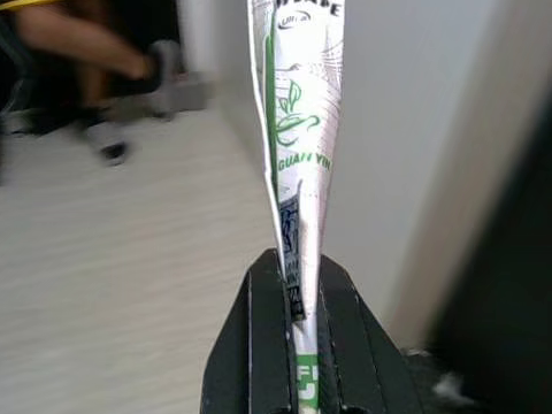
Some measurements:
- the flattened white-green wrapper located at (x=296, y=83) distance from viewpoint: 9.7 cm.
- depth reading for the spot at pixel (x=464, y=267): 80.0 cm.
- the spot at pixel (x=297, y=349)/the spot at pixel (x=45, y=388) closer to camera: The spot at pixel (x=297, y=349).
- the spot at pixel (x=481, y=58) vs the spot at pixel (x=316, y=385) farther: The spot at pixel (x=481, y=58).
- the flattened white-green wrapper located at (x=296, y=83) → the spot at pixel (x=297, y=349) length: 5.3 cm.
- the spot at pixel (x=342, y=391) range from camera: 7.0 cm.
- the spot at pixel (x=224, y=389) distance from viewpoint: 6.8 cm.
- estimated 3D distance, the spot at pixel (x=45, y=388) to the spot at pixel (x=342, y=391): 100.7 cm.
